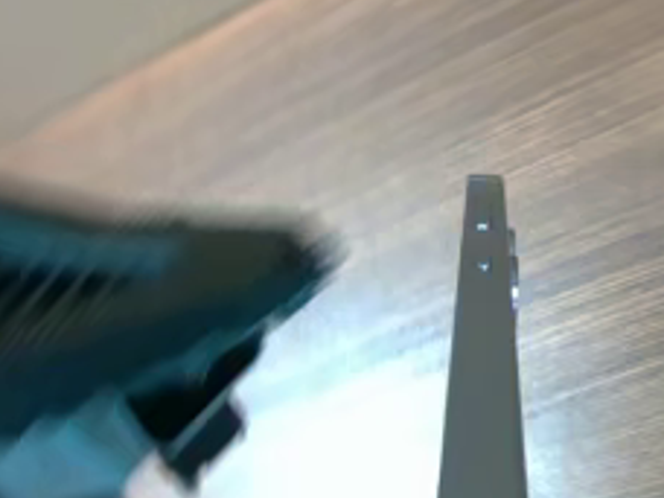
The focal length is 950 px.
distance from the surface at [211, 310] to the surface at [94, 251] is roughly 3 centimeters
In this image, the depth of the surface at [575, 83] is roughly 44 centimeters.
Of the surface at [339, 83] and the surface at [211, 310], the more distant from the viewpoint is the surface at [339, 83].
The z-distance from the camera to the surface at [193, 196] is 57 centimeters.
The distance from the camera to the surface at [505, 71] exceeds that to the surface at [502, 493] by 38 centimeters.
In camera coordinates, the surface at [94, 251] has a depth of 13 centimeters.
From the surface at [193, 196] to the surface at [575, 83] it is 24 centimeters.
